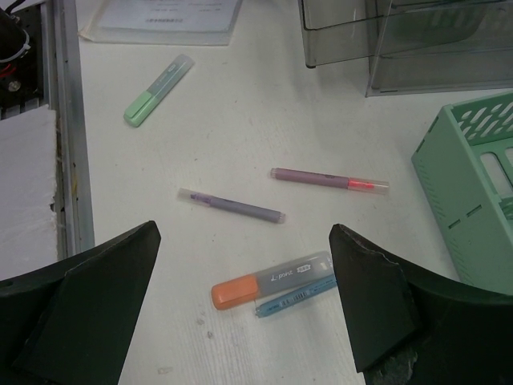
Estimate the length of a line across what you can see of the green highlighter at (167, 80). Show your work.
Actual span ≈ 12.1 cm
Opposite edges: (127, 122), (190, 58)
Span in pixels = √((190 − 127)² + (122 − 58)²) = 90 px
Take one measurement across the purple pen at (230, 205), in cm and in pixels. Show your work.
Actual span ≈ 12.3 cm
Opposite edges: (179, 193), (284, 218)
Span in pixels = √((284 − 179)² + (218 − 193)²) = 108 px
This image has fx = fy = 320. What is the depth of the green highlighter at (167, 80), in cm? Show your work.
Depth = focal length × actual span ÷ span in pixels = 320 × 12.1 ÷ 90 = 43.0 cm
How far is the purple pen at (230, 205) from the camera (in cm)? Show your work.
Depth = focal length × actual span ÷ span in pixels = 320 × 12.3 ÷ 108 = 36.4 cm
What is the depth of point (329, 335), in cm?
27.9
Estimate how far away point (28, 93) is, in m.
0.446
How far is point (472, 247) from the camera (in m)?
0.248
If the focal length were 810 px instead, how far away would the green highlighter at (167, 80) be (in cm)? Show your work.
Depth = focal length × actual span ÷ span in pixels = 810 × 12.1 ÷ 90 = 108.9 cm
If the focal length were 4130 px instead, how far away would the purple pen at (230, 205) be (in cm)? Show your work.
Depth = focal length × actual span ÷ span in pixels = 4130 × 12.3 ÷ 108 = 470.4 cm
